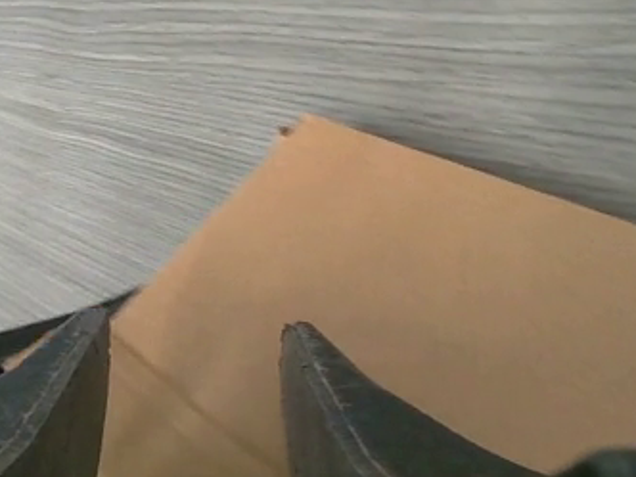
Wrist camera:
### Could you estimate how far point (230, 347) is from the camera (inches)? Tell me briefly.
Measured from the camera, point (230, 347) is 7.0 inches away.

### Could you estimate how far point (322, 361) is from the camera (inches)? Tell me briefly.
Measured from the camera, point (322, 361) is 4.6 inches away.

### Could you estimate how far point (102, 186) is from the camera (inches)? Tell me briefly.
Measured from the camera, point (102, 186) is 11.9 inches away.

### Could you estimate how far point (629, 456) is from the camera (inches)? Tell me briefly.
Measured from the camera, point (629, 456) is 1.5 inches away.

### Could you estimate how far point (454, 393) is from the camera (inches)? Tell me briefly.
Measured from the camera, point (454, 393) is 6.2 inches away.

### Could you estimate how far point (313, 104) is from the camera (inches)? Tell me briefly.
Measured from the camera, point (313, 104) is 9.3 inches away.

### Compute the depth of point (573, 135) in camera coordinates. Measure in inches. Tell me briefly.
In camera coordinates, point (573, 135) has a depth of 7.4 inches.

